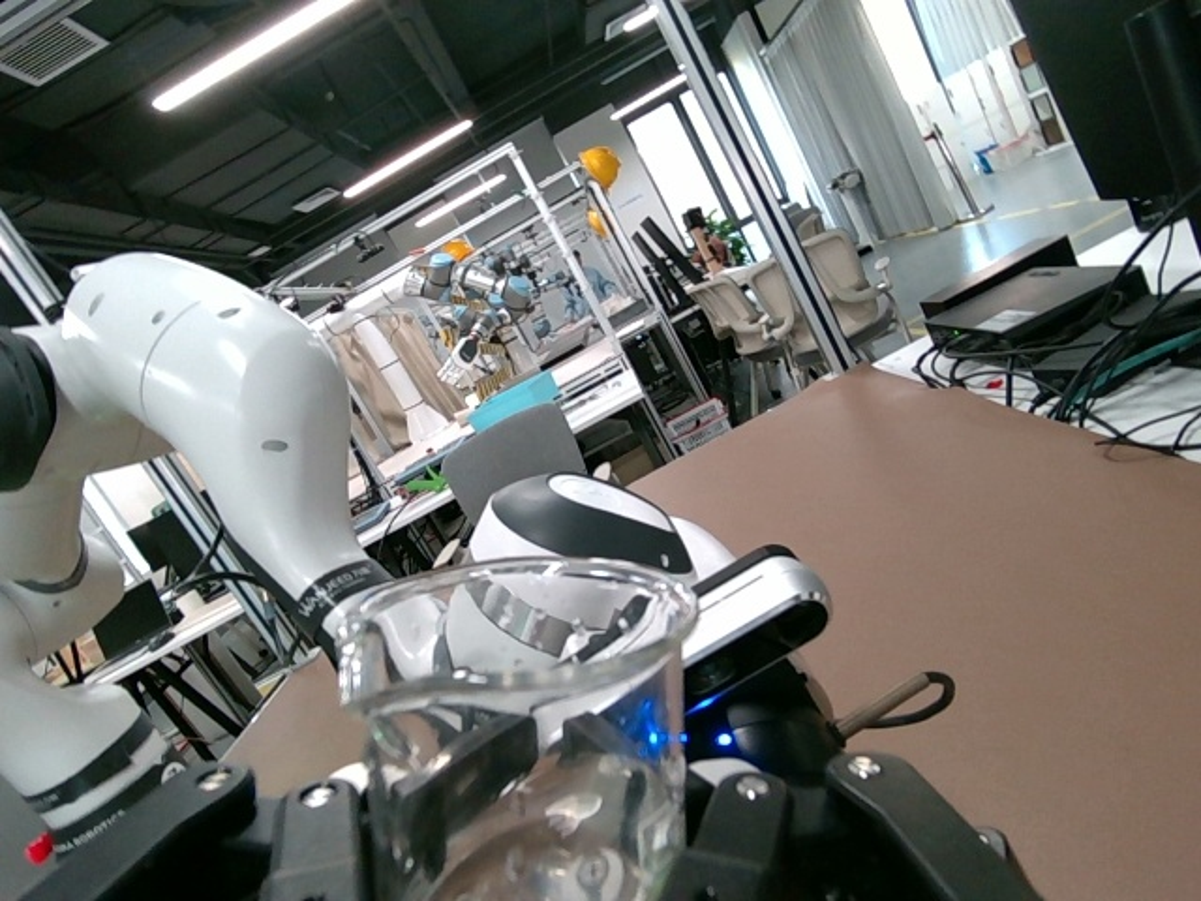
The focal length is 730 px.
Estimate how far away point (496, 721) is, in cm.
9.9
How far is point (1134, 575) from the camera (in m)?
0.491
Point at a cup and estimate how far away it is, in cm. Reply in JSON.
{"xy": [515, 686], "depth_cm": 10.0}
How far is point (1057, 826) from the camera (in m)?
0.364
